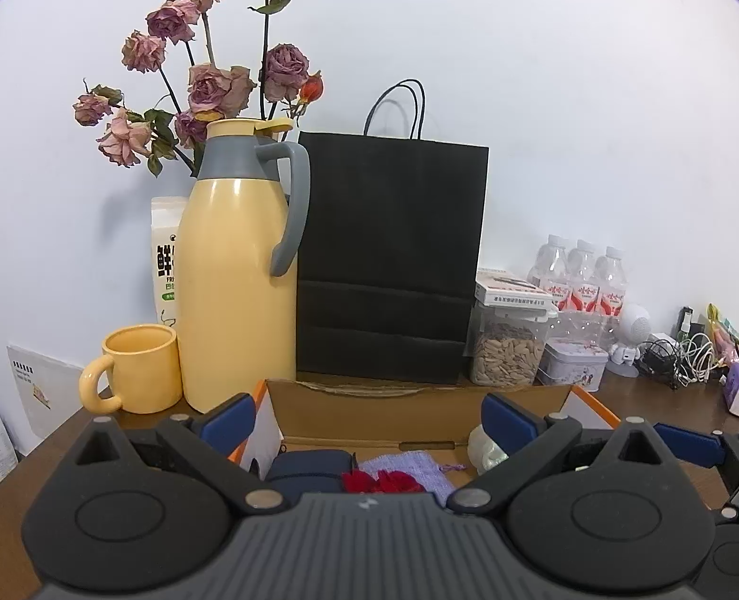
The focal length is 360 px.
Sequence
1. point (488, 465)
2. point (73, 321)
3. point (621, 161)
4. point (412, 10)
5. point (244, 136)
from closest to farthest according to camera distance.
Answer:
point (488, 465)
point (244, 136)
point (412, 10)
point (621, 161)
point (73, 321)

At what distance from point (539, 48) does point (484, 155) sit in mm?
321

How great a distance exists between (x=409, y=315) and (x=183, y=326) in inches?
11.14

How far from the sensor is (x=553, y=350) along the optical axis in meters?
0.479

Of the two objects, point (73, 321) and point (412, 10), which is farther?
point (73, 321)

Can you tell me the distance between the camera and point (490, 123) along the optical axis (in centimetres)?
50.9

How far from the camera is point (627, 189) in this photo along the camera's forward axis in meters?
0.521

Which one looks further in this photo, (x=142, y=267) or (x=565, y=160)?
(x=142, y=267)

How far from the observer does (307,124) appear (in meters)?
0.517

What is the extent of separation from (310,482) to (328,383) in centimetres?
26.2

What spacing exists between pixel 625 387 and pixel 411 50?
68.2 cm

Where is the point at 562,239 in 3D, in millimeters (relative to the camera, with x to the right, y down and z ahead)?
(317, -101, 518)

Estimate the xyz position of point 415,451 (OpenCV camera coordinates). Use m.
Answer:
(0.042, 0.139, 0.303)

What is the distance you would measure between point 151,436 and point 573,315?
60.4cm

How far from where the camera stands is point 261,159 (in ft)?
1.047

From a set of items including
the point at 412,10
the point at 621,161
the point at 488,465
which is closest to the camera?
the point at 488,465

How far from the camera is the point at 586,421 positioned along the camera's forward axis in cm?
30.0

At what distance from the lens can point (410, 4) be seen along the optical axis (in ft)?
1.495

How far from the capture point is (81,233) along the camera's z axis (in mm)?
567

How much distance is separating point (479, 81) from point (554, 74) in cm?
15.3

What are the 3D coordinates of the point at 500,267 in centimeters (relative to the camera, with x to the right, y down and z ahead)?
(22.0, -5.5, 57.0)

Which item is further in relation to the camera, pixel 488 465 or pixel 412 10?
pixel 412 10

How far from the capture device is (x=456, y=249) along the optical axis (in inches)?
17.62
